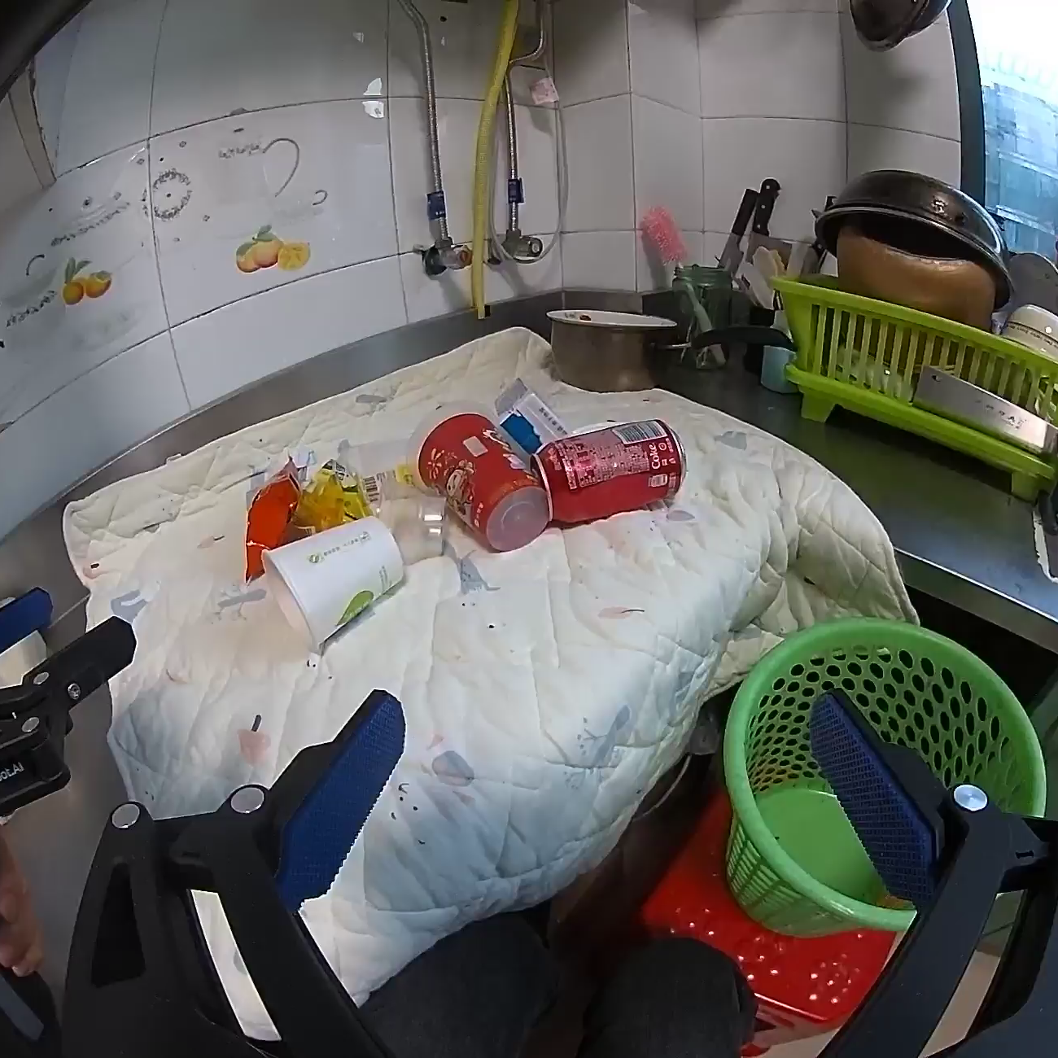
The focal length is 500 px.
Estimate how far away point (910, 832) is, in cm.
6.1
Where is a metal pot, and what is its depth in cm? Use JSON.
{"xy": [918, 215], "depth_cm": 36.2}
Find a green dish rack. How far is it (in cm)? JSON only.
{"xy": [863, 351], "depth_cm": 49.4}
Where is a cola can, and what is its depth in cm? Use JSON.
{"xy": [605, 472], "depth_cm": 36.3}
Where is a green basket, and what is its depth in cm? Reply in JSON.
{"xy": [800, 872], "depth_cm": 23.0}
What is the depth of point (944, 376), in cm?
41.7
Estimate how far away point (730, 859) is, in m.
0.399
